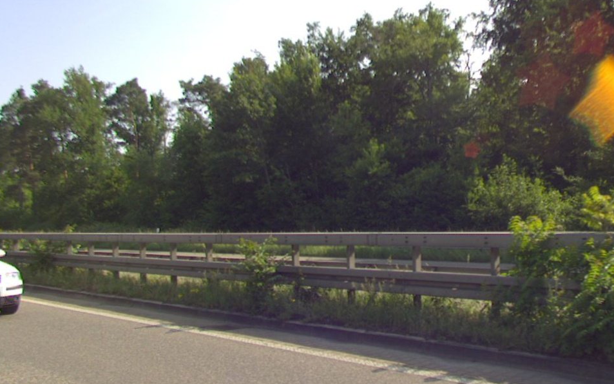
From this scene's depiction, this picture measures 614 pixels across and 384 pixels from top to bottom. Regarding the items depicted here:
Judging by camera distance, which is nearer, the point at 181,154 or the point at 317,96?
the point at 317,96

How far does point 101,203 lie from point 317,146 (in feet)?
120

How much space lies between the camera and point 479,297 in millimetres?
7773

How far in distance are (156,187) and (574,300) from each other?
222 ft

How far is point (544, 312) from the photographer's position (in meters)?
6.84

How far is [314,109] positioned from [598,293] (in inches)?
1793

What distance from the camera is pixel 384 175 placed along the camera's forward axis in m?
42.1

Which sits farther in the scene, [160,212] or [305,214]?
[160,212]

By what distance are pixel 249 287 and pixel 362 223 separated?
103 ft

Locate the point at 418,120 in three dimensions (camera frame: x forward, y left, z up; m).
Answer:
(52.65, -9.25, 5.73)

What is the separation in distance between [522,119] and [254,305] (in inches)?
1627

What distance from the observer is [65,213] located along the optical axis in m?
80.2

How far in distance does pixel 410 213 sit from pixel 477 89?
33.6 m

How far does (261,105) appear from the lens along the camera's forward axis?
49.6 meters

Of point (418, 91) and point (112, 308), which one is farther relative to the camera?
point (418, 91)

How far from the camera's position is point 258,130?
5038cm

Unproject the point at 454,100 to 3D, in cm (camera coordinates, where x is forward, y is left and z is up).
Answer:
(4696, -1096, 663)

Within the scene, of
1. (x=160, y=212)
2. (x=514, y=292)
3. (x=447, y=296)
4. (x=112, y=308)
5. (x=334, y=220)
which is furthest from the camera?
(x=160, y=212)

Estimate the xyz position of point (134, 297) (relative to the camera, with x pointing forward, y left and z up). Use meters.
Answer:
(12.83, 3.27, -1.98)

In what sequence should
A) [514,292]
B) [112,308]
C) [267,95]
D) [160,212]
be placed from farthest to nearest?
[160,212]
[267,95]
[112,308]
[514,292]

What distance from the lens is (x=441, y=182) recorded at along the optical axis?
40.1 m

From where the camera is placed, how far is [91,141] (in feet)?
276

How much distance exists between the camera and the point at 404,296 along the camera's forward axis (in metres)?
9.11
